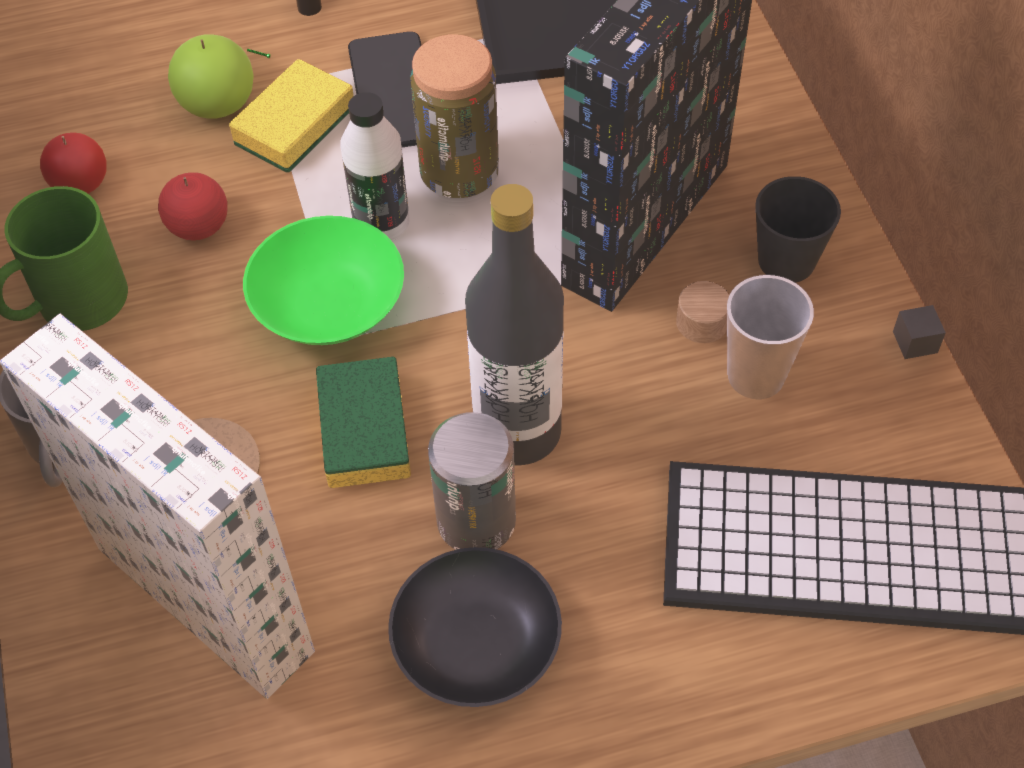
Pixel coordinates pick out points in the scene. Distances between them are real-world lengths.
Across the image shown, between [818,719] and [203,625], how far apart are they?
0.477 meters

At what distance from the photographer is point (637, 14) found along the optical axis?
3.838 feet

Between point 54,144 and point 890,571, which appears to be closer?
point 890,571

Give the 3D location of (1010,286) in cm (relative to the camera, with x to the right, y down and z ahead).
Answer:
(48.6, -9.5, 145.4)

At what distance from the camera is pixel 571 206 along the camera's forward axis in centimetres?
128.2

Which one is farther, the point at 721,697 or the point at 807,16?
the point at 807,16

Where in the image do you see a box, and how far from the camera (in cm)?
[644,133], 121.3 cm

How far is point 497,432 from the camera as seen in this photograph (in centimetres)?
115.2

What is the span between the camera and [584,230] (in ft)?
4.255

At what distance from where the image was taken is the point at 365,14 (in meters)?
1.592

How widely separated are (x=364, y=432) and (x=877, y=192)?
2.457 feet

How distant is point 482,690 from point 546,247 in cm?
45.0

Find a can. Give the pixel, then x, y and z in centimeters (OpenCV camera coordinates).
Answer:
(473, 481), at (-2.9, 7.4, 113.0)

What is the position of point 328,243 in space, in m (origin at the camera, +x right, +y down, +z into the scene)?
(-0.171, -0.131, 1.391)

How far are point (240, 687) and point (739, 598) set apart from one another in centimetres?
40.0

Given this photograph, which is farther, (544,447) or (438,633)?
(544,447)

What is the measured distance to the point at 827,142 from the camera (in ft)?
4.851

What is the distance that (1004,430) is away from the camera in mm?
1540

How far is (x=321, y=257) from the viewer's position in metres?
1.393
